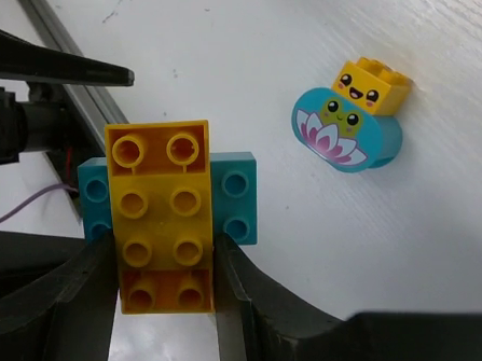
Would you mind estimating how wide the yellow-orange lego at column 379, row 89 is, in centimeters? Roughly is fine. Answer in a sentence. The estimated width of the yellow-orange lego at column 379, row 89 is 4 cm.
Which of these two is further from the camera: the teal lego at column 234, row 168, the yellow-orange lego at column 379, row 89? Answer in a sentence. Of the pair the teal lego at column 234, row 168 and the yellow-orange lego at column 379, row 89, the one farther out is the yellow-orange lego.
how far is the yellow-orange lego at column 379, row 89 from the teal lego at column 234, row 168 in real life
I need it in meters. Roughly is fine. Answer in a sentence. The segment joining the teal lego at column 234, row 168 and the yellow-orange lego at column 379, row 89 has a length of 0.14 m.
